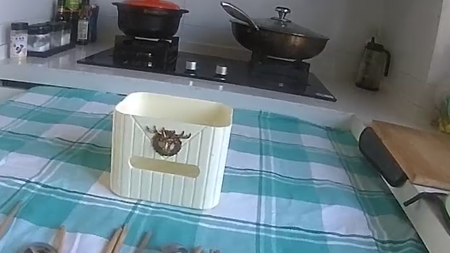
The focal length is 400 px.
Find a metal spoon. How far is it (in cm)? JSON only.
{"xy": [170, 250], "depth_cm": 45.5}
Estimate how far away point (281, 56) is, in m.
1.15
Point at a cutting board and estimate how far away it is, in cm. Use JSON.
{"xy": [431, 159], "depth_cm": 66.1}
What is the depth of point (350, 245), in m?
0.52
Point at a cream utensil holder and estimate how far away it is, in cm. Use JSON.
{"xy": [170, 144], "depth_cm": 52.8}
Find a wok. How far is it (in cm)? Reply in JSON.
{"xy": [277, 37], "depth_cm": 110.2}
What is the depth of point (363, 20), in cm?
141.6
